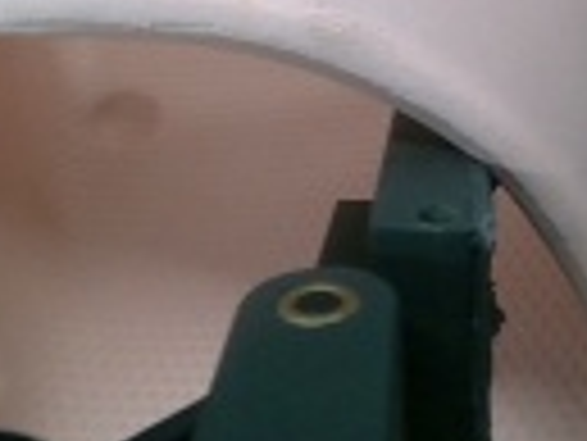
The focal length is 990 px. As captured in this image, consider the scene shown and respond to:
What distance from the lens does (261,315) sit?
7.2 centimetres

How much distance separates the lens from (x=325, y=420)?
62 millimetres

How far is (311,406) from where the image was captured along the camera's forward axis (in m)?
0.063

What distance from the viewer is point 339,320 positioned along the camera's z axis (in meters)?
0.070
